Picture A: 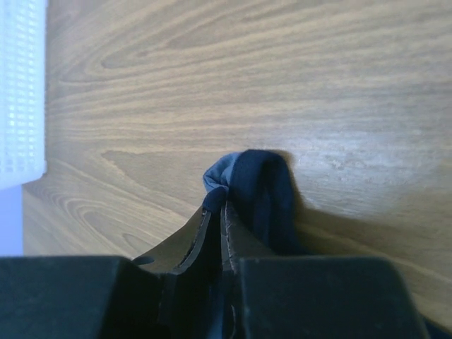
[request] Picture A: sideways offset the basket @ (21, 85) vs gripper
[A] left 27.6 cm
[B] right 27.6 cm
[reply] A
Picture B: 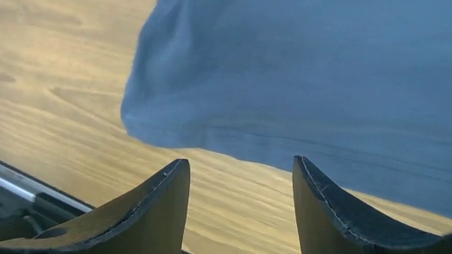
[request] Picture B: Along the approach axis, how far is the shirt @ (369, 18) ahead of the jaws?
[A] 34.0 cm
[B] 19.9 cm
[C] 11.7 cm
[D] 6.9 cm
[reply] C
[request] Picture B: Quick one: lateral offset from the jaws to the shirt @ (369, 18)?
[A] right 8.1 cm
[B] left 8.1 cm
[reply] A
